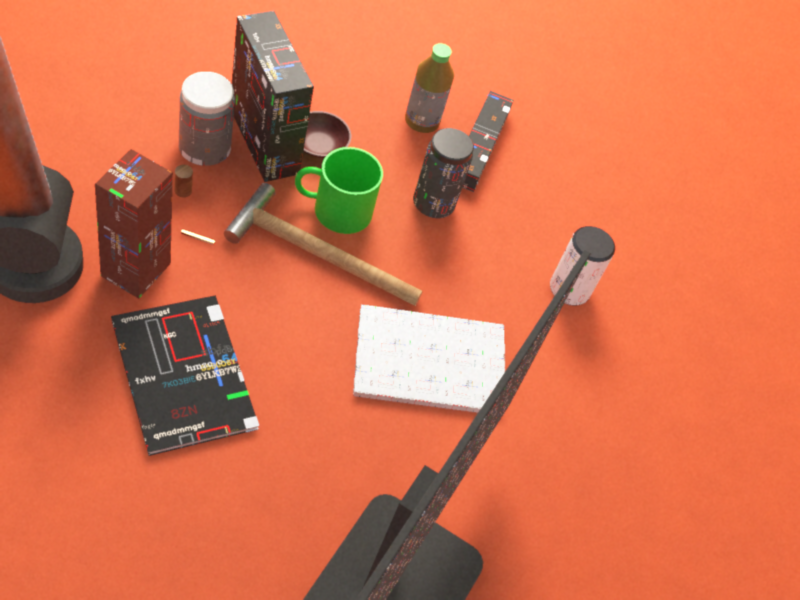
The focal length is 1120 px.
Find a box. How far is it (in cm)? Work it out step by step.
Position in the image: (270, 95)
Endpoints: (266, 12), (280, 178)
Size in pixels = √((280 - 266)² + (178 - 12)²) = 167 px
Physical size ≈ 25.1 cm
Depth = focal length · physical size / size in pixels = 1120 · 25.1 / 167 = 168.3 cm
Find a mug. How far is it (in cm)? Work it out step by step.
Position in the image: (348, 177)
Endpoints: (315, 211), (380, 165)
Size in pixels = √((380 - 315)² + (211 - 165)²) = 80 px
Physical size ≈ 12.2 cm
Depth = focal length · physical size / size in pixels = 1120 · 12.2 / 80 = 170.8 cm
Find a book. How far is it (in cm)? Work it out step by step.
Position in the image: (183, 374)
Endpoints: (130, 387), (236, 358)
Size in pixels = √((236 - 130)² + (387 - 358)²) = 110 px
Physical size ≈ 14.8 cm
Depth = focal length · physical size / size in pixels = 1120 · 14.8 / 110 = 150.7 cm
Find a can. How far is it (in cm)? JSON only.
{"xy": [593, 266], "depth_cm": 163.8}
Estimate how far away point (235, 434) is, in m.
1.50
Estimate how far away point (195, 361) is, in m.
1.54
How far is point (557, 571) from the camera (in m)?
1.47
